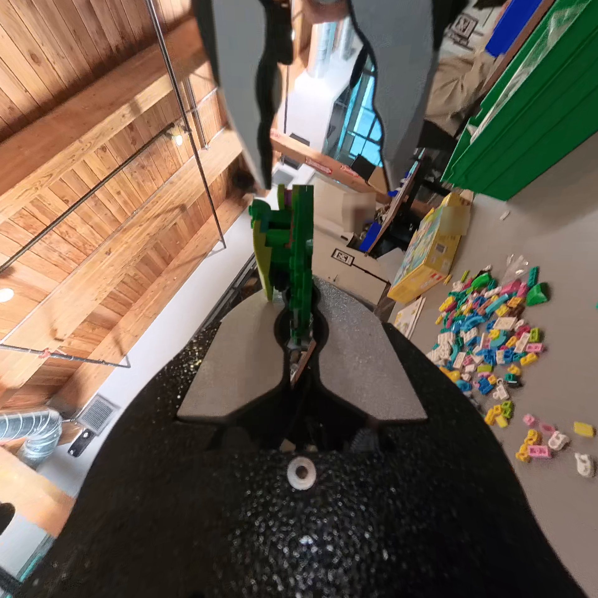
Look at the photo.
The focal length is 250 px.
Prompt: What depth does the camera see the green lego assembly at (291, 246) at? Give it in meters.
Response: 0.103 meters.

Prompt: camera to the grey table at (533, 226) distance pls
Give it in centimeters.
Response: 37.4 centimeters.

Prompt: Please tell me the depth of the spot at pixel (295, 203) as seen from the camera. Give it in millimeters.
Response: 111 millimeters.

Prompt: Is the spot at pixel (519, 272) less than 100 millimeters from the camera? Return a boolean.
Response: False

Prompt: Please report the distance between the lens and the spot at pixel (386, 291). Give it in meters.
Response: 4.502 meters.

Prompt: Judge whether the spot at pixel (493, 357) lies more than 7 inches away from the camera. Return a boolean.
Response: True

